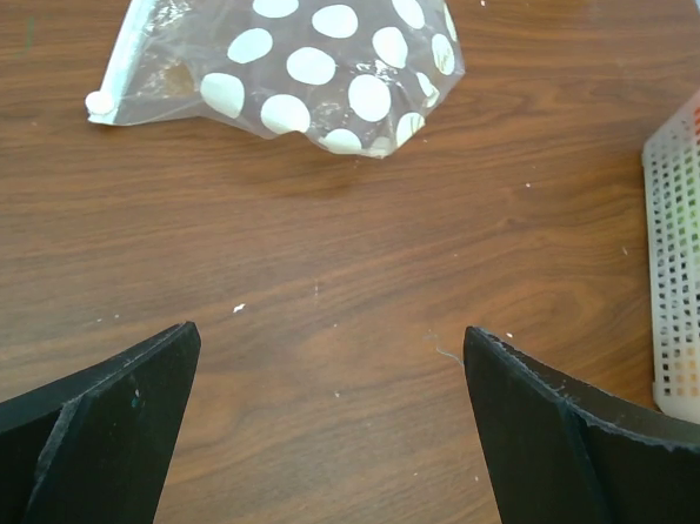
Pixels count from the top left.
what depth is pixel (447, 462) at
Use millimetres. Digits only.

326

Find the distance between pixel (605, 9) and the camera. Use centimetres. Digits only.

52

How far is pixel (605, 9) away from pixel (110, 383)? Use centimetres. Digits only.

63

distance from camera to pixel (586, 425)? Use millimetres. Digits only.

74

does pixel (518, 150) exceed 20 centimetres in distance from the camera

Yes

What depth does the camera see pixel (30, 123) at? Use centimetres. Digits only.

29

